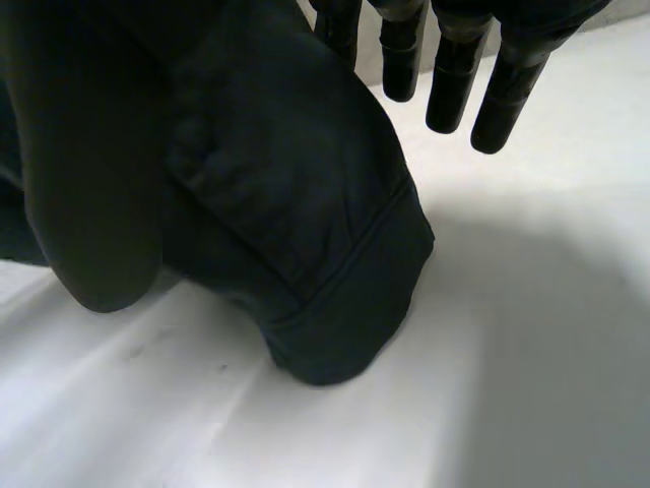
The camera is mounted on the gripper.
Q1. Let me know the depth of the spot at <377, 59>.
A1. 28.6 inches.

